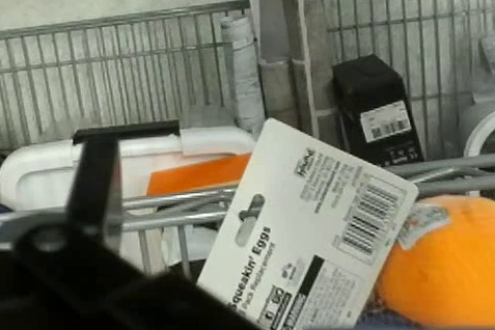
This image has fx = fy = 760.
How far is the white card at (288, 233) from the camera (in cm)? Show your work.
True span: about 7.4 cm
Endpoints: (231, 207), (377, 273)
Span in the image = sqrt((377 - 231)^2 + (273 - 207)^2) = 160 px
Depth = focal length * true span / span in the image = 760 * 7.4 / 160 = 35.1 cm
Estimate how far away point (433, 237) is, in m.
0.334
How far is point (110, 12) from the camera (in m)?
1.077
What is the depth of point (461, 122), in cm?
89.8
